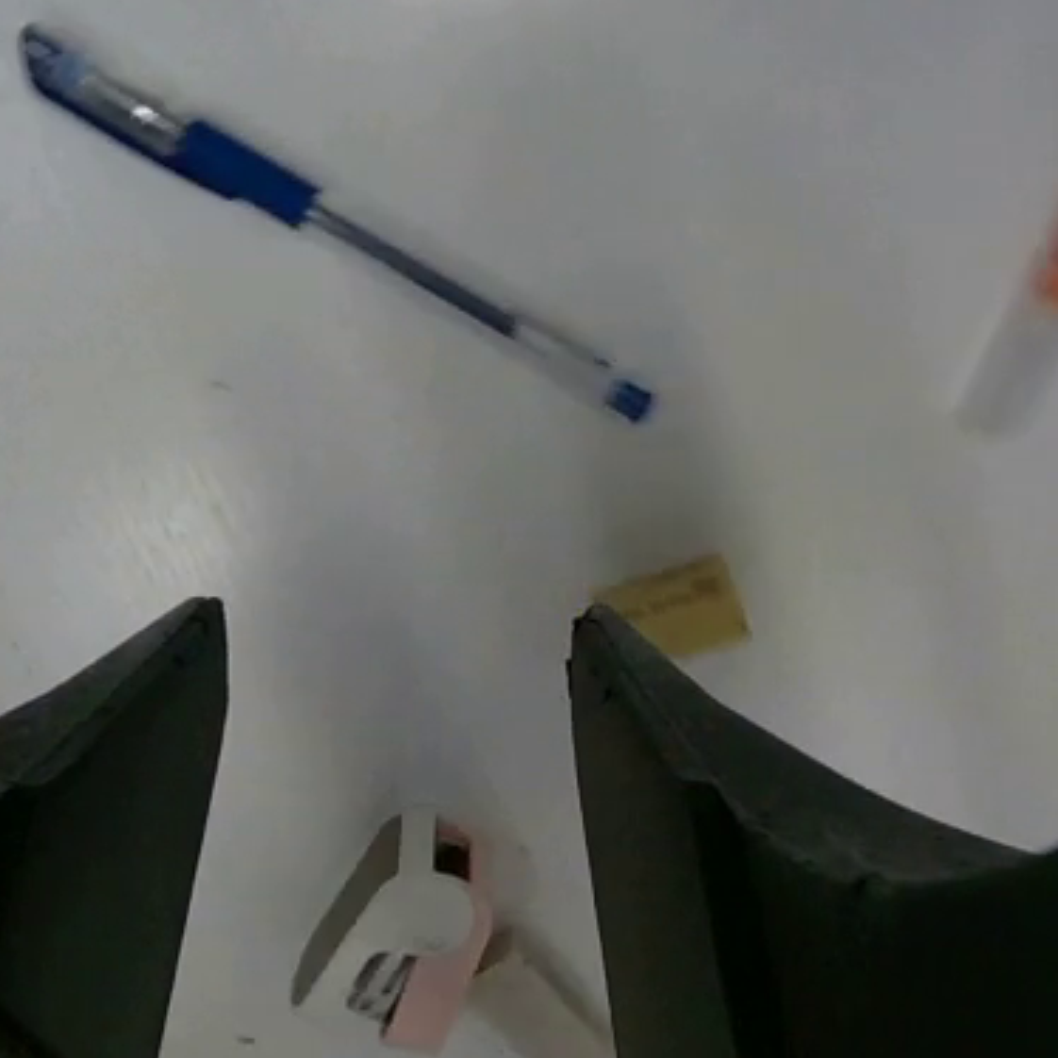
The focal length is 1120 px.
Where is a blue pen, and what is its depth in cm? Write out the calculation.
Position in the image: (202, 154)
Edge pixels: (23, 53), (653, 405)
Apparent size = √((653 − 23)² + (405 − 53)²) = 722 px
True size ≈ 15.0 cm
Depth = focal length × true size ÷ apparent size = 1120 × 15.0 ÷ 722 = 23.3 cm
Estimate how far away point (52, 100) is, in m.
0.228
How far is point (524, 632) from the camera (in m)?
0.271
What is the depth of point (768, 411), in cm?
24.8
